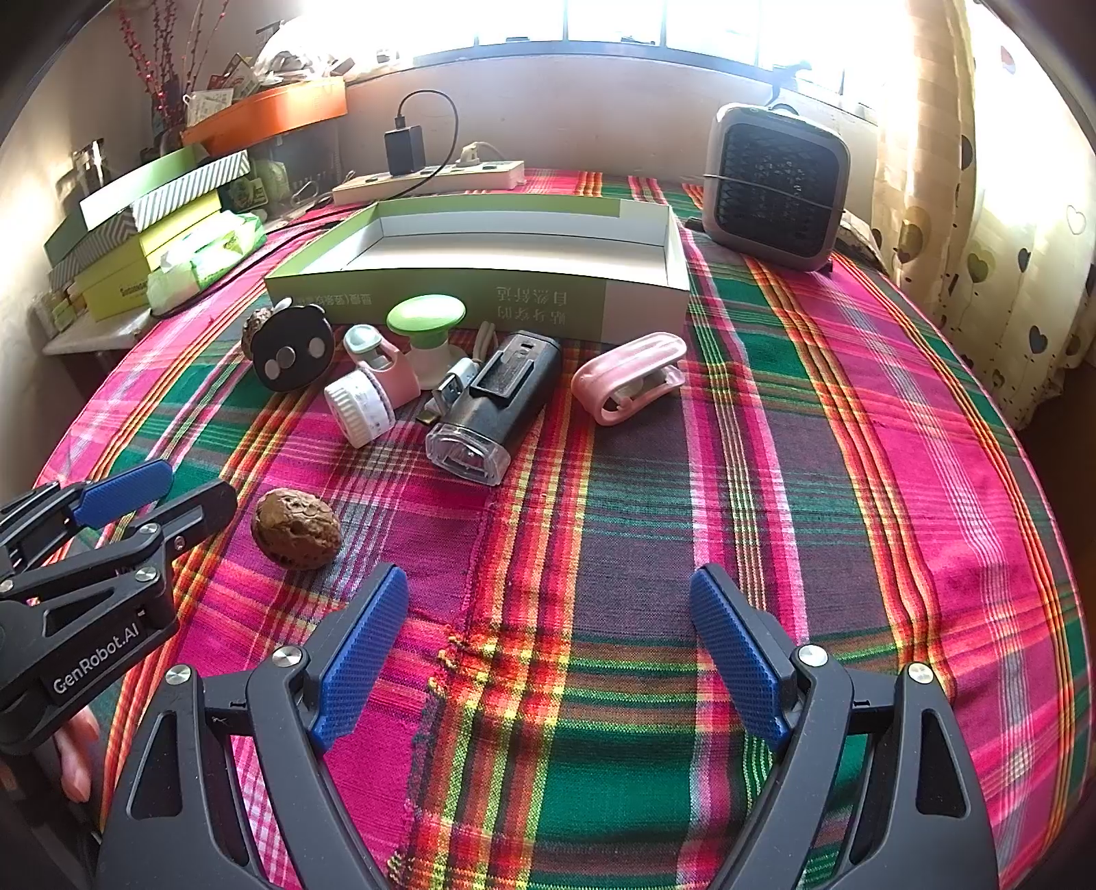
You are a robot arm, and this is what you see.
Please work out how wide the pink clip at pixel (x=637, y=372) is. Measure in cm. Approximately 2.5 centimeters
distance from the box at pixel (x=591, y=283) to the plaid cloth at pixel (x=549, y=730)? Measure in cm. Approximately 16.7 centimeters
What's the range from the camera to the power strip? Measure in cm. Approximately 40.4 centimeters
